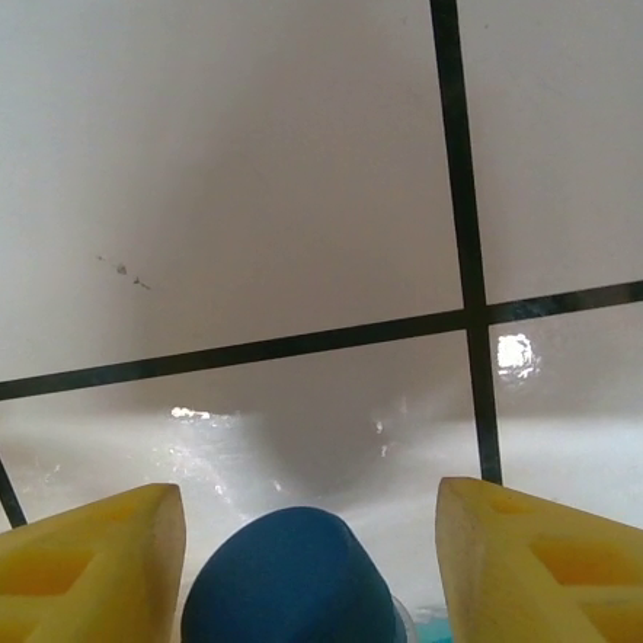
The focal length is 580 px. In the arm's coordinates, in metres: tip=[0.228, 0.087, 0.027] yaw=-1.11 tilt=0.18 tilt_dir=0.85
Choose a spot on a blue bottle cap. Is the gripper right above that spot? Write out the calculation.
Blue bottle cap: pixel (290, 585)
Where the gripper would land: (309, 512)
Offset right in the image: about -0.002 m
Offset up in the image: about -0.004 m
Image right, in the arm's axes = (cos(yaw), sin(yaw)) = (cos(-1.11), sin(-1.11)) = (0.445, -0.896)
Image up, in the arm's axes = (-sin(yaw), cos(yaw)) = (0.896, 0.445)
Move = offset right * image right + offset up * image up = -0.002 * (0.445, -0.896) + (-0.004) * (0.896, 0.445) = (-0.004, 0.000) m
Goal = tip + move = (0.228, 0.087) + (-0.004, 0.000) = (0.224, 0.087) m
Distance to move = sqrt((-0.004)^2 + 0.000^2) = 0.004 m
Lined up (within 0.02 m)? 0.004 < 0.02, so yes
